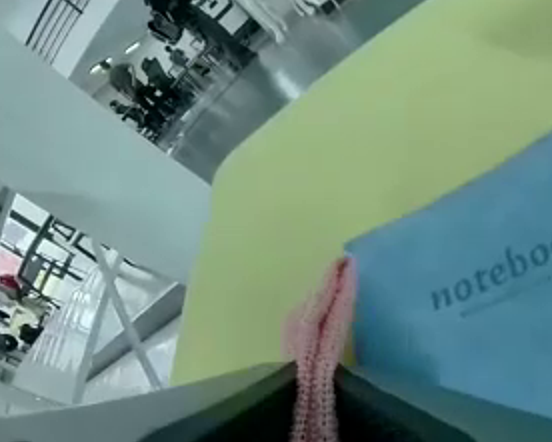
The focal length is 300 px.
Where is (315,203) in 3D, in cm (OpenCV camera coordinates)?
(3.0, -1.4, 23.5)

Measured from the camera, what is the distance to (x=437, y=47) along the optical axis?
224 mm

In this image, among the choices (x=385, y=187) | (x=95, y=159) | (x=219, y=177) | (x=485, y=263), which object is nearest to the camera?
(x=485, y=263)

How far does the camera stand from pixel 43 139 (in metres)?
0.64

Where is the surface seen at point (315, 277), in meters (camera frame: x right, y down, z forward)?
(0.025, 0.036, 0.193)

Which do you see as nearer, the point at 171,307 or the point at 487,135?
the point at 487,135

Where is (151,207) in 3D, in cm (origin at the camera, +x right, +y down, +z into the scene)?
(-33.2, -3.6, 79.0)

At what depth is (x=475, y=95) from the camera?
6.59 inches

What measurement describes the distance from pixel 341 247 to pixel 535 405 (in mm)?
136

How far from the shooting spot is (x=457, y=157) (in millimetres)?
157

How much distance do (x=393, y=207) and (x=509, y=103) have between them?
0.321 feet

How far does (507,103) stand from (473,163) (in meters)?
0.05

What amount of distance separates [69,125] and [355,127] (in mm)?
758

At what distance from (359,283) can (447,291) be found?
4.6 cm

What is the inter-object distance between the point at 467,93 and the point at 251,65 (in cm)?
299.8

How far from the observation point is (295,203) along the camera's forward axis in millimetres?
257

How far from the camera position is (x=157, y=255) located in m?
0.83

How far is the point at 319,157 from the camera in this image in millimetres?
267

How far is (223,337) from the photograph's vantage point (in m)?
0.23

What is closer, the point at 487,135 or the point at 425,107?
the point at 487,135

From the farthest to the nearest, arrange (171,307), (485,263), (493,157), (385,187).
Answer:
(171,307), (385,187), (493,157), (485,263)

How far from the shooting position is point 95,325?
28.99 inches

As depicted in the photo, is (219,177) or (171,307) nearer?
(219,177)
